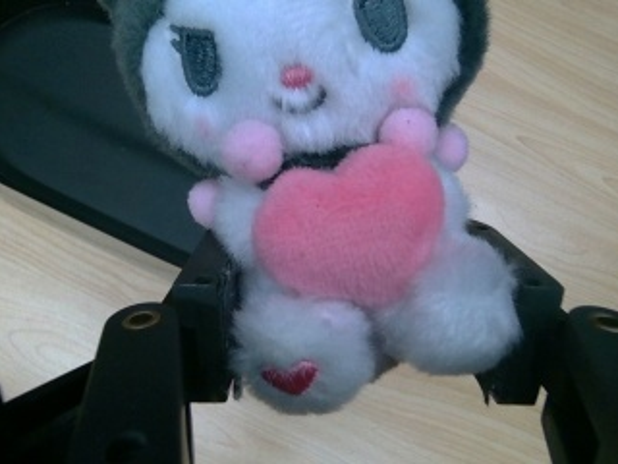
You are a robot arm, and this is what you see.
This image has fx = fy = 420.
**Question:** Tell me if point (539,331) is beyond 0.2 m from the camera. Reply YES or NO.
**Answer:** NO.

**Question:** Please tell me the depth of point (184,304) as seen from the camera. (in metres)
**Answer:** 0.075 m.

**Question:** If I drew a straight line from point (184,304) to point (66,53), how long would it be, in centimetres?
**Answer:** 32.2 cm.

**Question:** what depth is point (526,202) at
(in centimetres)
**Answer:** 31.8 cm.

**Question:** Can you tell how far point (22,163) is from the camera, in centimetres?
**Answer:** 30.2 cm.

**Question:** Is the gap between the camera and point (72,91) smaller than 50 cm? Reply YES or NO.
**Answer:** YES.

